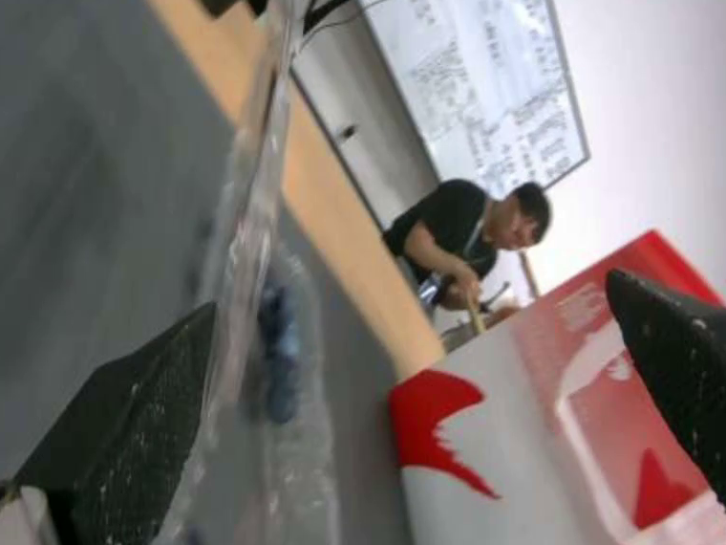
depth of the surface at column 98, row 124 (feet): 0.8
estimated depth of the surface at column 720, row 222 (feet): 11.1
distance the surface at column 576, row 115 to the surface at column 98, row 124 (feet): 10.2
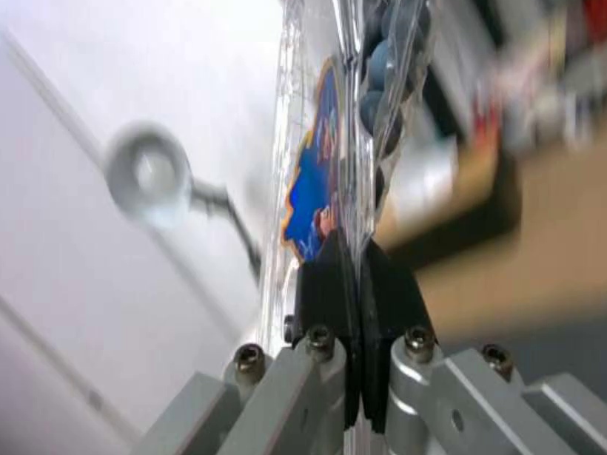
depth of the surface at column 504, row 294 (feet): 1.3
estimated depth of the surface at column 198, row 152 (feet): 3.1
distance the surface at column 198, row 152 to the surface at column 179, row 169 (feet): 1.2
